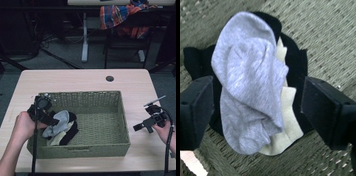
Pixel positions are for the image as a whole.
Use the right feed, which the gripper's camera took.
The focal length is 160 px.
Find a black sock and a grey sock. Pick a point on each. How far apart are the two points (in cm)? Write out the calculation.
Black sock: pixel (298, 61), depth ≈ 21.0 cm
Grey sock: pixel (250, 83), depth ≈ 15.7 cm
Difference across the image ≈ 7.1 cm
Depth difference = 21.0 - 15.7 = 5.3 cm
Distance = √(difference across the image² + depth difference²) = √(7.1² + 5.3²) = 8.9 cm
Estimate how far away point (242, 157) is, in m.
0.22
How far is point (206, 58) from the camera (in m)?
0.19
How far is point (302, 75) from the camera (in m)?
0.21
